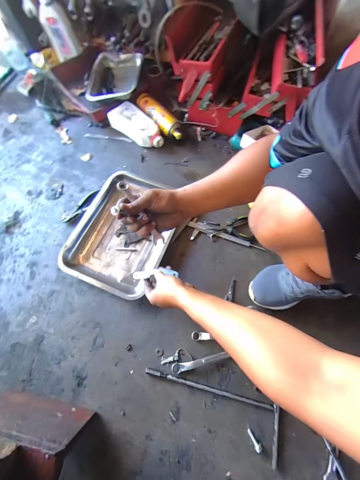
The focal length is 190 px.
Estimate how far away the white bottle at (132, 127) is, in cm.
71.2
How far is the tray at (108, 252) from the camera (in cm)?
58.1
